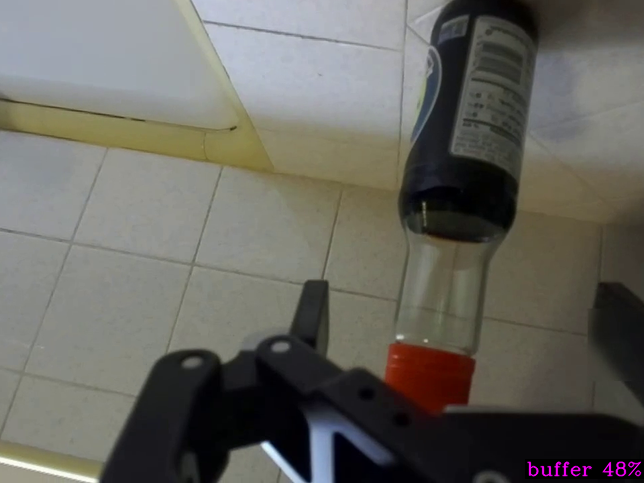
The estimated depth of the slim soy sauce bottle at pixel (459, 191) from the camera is 0.17 m.
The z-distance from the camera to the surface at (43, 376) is 0.40 m.
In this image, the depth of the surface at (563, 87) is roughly 0.24 m.
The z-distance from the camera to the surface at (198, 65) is 0.35 m.
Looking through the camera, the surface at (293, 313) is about 0.39 m away.
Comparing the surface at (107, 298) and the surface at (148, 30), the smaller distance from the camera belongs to the surface at (148, 30).
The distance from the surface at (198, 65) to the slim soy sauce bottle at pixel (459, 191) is 0.25 m.
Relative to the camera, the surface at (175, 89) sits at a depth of 0.39 m.
